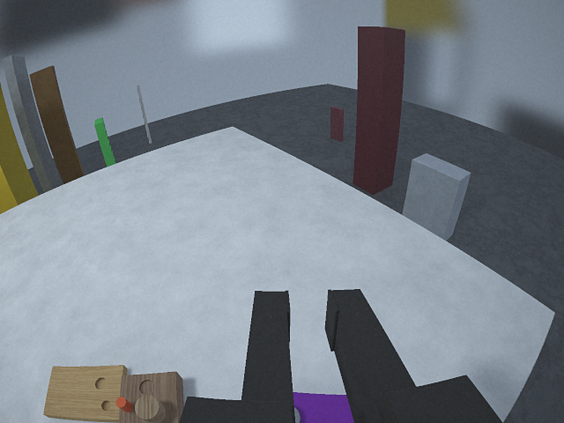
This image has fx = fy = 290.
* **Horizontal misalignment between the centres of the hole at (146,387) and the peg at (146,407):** 3.4 cm
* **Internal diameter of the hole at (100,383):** 1.8 cm
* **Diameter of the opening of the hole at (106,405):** 1.4 cm
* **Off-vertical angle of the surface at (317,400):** 90 degrees
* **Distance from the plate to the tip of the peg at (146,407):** 1.9 cm
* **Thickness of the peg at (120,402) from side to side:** 1.3 cm
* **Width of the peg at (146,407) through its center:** 2.8 cm
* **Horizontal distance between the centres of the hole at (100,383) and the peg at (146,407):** 9.3 cm
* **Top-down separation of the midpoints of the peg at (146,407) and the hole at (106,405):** 7.2 cm
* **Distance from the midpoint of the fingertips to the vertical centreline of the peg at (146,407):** 15.9 cm
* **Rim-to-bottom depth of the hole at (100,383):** 0.5 cm
